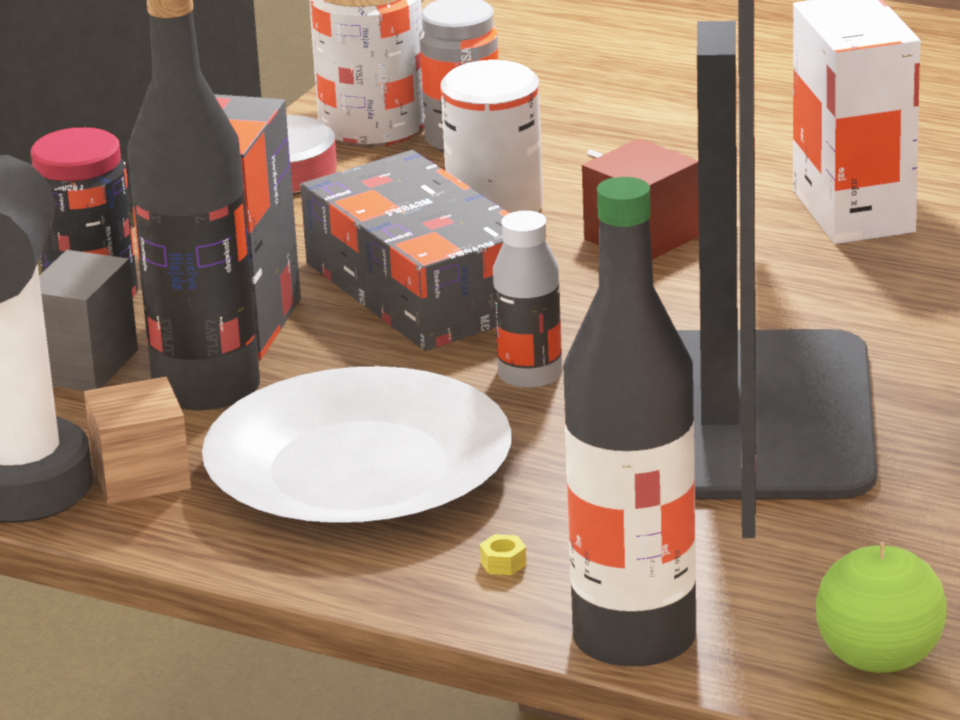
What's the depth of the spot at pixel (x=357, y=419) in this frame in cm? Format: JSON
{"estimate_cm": 224}
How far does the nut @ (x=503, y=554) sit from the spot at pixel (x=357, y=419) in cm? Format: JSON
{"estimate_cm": 22}
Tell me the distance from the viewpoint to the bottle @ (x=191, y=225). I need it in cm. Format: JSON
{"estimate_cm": 220}
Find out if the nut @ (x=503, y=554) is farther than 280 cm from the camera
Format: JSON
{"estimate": false}
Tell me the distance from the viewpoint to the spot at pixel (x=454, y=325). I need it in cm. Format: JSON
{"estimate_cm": 233}
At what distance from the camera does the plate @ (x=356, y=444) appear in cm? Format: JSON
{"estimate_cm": 221}
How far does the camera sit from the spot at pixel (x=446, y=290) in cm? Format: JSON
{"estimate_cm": 231}
